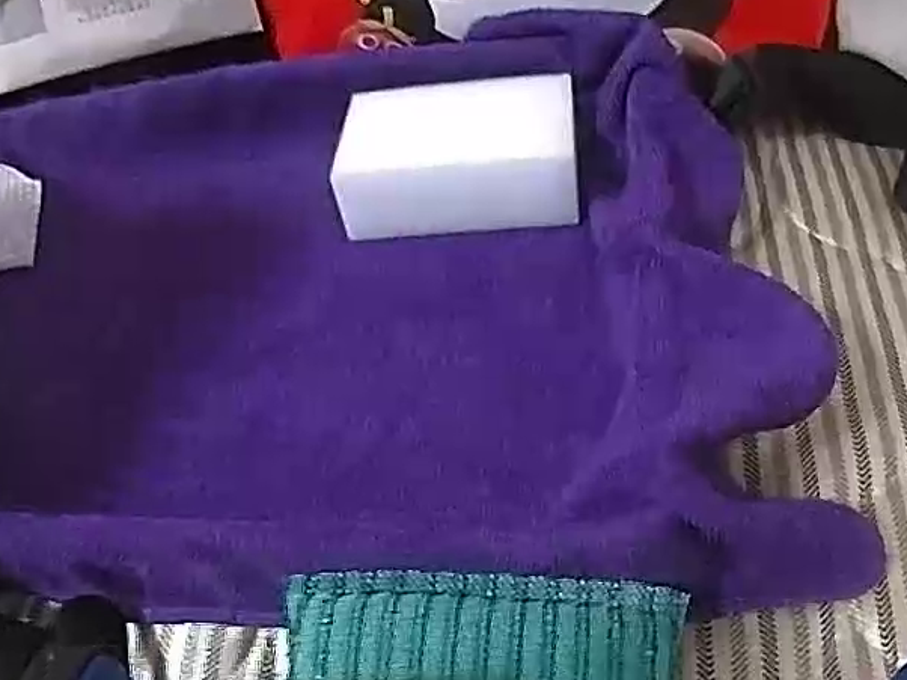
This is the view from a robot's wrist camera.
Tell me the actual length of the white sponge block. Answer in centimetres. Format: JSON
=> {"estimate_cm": 8.1}
